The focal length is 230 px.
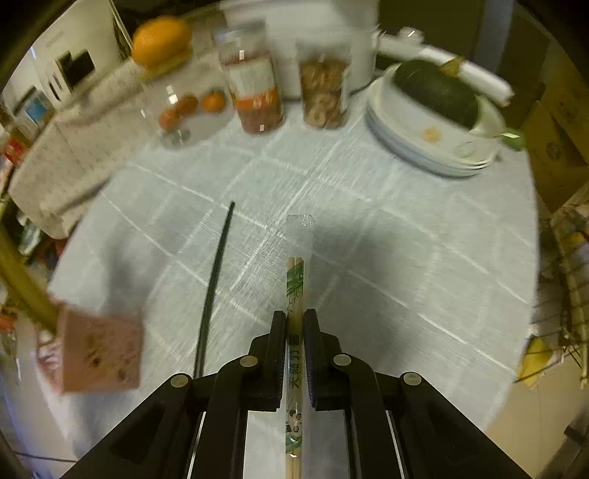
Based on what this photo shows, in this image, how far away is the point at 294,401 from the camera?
0.354 feet

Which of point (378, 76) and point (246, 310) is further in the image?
point (378, 76)

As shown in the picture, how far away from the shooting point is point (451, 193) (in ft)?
0.641

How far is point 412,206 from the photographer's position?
0.195 metres

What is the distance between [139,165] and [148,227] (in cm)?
14.0

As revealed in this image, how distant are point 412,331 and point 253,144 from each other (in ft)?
0.853

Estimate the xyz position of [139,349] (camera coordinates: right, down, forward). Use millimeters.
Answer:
(-156, 90, 174)

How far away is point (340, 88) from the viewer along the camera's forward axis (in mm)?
197

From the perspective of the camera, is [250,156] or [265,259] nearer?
[265,259]

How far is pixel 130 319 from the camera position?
174 millimetres

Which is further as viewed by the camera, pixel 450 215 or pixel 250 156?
pixel 250 156

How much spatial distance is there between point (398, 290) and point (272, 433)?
155 mm

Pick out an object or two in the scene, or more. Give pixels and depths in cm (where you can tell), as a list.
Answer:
- orange (162, 41)
- black chopstick (215, 280): 19.1 cm
- glass jar (184, 111)

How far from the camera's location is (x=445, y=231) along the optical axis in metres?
0.183

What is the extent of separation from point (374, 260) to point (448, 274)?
0.238ft

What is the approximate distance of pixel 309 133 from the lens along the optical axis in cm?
24.3

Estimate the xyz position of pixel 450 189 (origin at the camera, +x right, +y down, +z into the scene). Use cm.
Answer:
(16.9, -7.6, 19.7)

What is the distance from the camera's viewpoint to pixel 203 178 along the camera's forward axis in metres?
0.236
